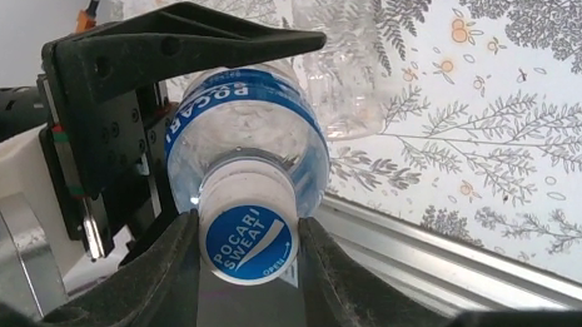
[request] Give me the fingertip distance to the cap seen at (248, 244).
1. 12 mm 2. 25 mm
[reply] 1
